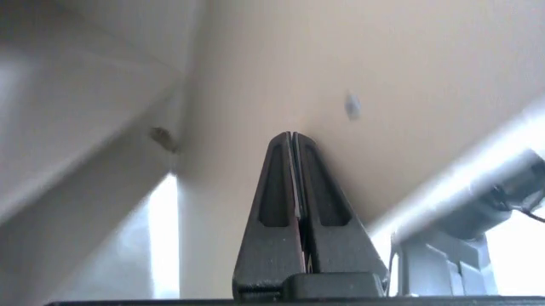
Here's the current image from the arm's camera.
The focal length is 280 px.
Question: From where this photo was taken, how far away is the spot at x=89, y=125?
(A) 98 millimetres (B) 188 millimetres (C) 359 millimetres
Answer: C

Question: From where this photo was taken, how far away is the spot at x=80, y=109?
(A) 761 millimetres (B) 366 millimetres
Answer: B

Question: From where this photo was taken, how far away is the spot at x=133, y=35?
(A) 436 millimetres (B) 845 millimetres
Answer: A

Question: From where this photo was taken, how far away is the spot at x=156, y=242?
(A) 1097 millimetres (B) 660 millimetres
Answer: B

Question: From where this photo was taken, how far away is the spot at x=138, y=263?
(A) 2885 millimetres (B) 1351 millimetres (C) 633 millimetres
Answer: C

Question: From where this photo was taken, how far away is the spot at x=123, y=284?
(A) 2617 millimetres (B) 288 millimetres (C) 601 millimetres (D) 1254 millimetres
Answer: C

